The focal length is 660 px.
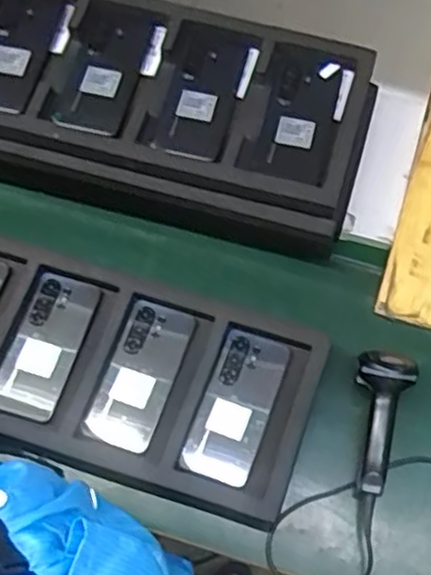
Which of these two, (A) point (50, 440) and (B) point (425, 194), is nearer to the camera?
(A) point (50, 440)

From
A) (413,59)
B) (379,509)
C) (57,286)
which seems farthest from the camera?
(413,59)

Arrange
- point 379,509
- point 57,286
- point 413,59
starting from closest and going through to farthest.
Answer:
point 379,509, point 57,286, point 413,59

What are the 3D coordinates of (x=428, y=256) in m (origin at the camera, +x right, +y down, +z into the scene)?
(0.273, -0.039, 0.837)

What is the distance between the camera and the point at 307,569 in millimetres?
692

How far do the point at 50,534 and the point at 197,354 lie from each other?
12.03 inches

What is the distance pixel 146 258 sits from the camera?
2.895 ft

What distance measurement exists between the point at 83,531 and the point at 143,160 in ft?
1.42

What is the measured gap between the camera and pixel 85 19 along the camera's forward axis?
0.89 m

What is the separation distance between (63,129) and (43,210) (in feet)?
0.52

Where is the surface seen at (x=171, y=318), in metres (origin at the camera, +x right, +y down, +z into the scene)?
(-0.050, 0.038, 0.778)

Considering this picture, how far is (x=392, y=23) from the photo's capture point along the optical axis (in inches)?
39.32

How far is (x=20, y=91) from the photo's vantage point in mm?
850

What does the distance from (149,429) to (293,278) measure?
0.27 m

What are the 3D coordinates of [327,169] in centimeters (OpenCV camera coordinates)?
(12.9, -13.2, 77.0)

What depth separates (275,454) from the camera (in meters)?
0.71

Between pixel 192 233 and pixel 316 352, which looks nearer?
pixel 316 352

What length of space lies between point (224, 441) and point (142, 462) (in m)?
0.09

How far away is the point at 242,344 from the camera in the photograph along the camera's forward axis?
0.76m

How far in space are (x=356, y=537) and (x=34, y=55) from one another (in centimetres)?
68.8

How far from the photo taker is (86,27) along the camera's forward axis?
0.89 metres

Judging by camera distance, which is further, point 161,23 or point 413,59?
point 413,59

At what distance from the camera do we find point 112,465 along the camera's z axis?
2.339 feet
